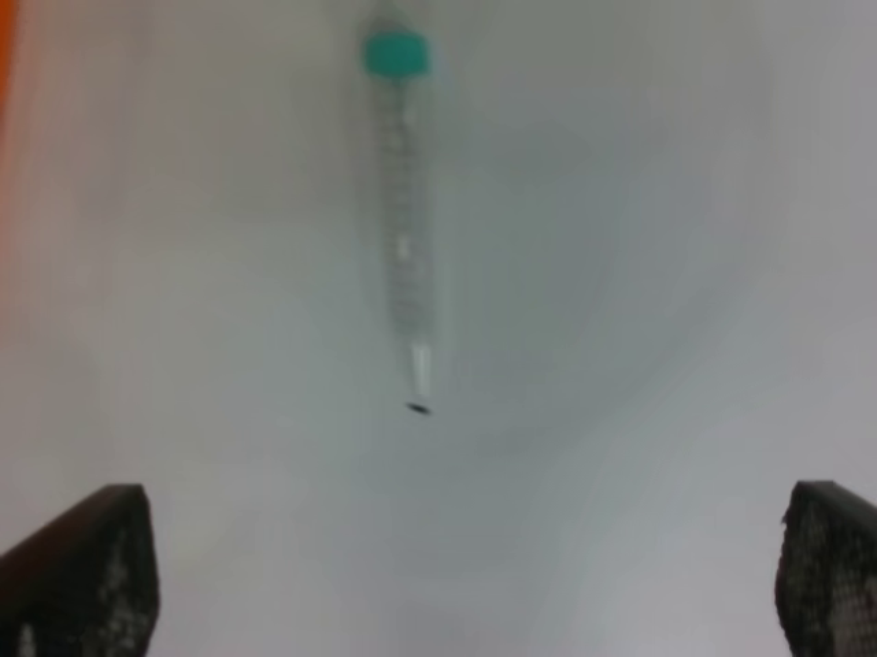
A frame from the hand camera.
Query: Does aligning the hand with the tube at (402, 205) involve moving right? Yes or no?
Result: no
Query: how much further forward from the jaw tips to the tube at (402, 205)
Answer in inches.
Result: 6.5 inches.
